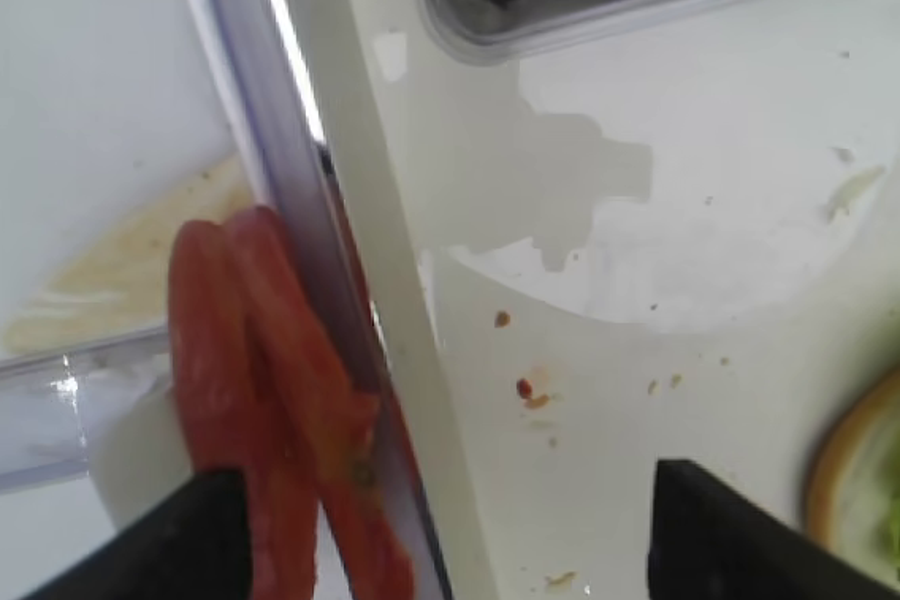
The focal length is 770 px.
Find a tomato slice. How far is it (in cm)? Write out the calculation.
Pixel: (233, 417)
Opposite edges: (189, 449), (287, 415)
Size in pixels = sqrt((287 - 189)**2 + (449 - 415)**2) = 104 px
Physical size ~ 1.9 cm
Depth = focal length * physical size / size in pixels = 770 * 1.9 / 104 = 14.1 cm
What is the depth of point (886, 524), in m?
0.190
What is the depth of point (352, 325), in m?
0.184
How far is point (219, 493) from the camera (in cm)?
10.6
